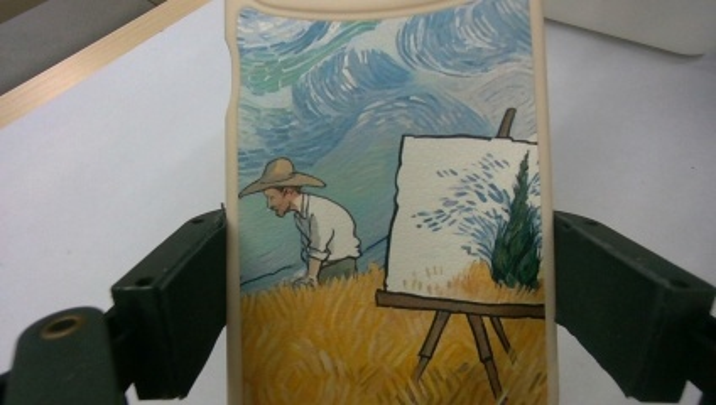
Q: What's the straight distance from the spot at pixel <365, 117> over to the spot at pixel <471, 247> in cm? Round it. Digits only.
A: 4
Q: Estimate how far the spot at pixel <135, 280> lies from the spot at pixel <698, 66> in the physical scene. (Unit: cm) Round it. Digits only.
A: 33
Q: Could you estimate how far the spot at pixel <365, 117> is from the camera in cm? Round it. Digits only.
A: 8
Q: the depth at the spot at pixel <698, 66> in cm? Round it. Digits only.
A: 24
Q: Determine the distance from the spot at pixel <499, 373> to the spot at pixel <468, 157>. (Unit: cm) Round it. Digits only.
A: 5
Q: From the camera, how far is the spot at pixel <499, 373> in cm? Round it. Digits only.
A: 8
Q: Where along the depth axis is the spot at pixel <468, 157>, counting from the camera in cm? Round it. Digits only.
A: 8
Q: Give the depth of the spot at pixel <471, 247> relative to the camera. (Unit: cm) Round it. Digits only.
A: 8
